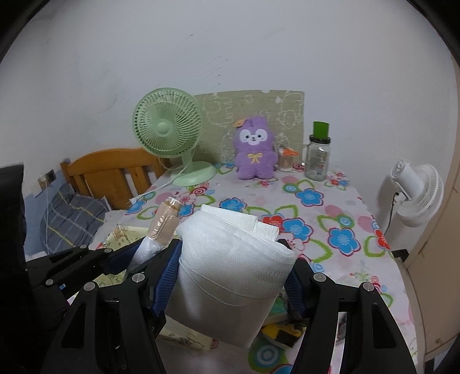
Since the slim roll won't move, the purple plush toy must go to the left in the image to meet it.
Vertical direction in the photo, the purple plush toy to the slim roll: down.
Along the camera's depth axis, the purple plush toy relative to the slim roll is farther.
